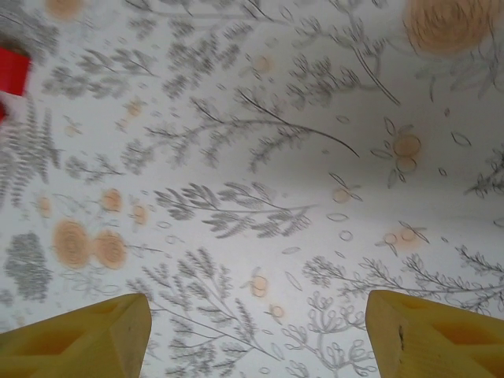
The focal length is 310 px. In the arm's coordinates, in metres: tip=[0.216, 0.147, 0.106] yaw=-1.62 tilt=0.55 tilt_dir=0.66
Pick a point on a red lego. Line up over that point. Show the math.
Red lego: at (14, 64)
Going straight down, the gripper lands at: (314, 245)
Offset right in the picture ≈ -0.235 m
Offset up in the picture ≈ 0.134 m
Picture right, in the arm's axes = (cos(yaw), sin(yaw)) = (cos(-1.62), sin(-1.62)) = (-0.049, -0.999)
Picture up, in the arm's axes = (-sin(yaw), cos(yaw)) = (0.999, -0.049)
Move = offset right × picture right + offset up × picture up = -0.235 × (-0.049, -0.999) + 0.134 × (0.999, -0.049) = (0.145, 0.228) m
Goal = tip + move = (0.216, 0.147) + (0.145, 0.228) = (0.361, 0.375) m
Length of the move = √(0.145² + 0.228²) = 0.270 m
Lined up before moving (within 0.02 m)? 0.270 ≥ 0.02, so no
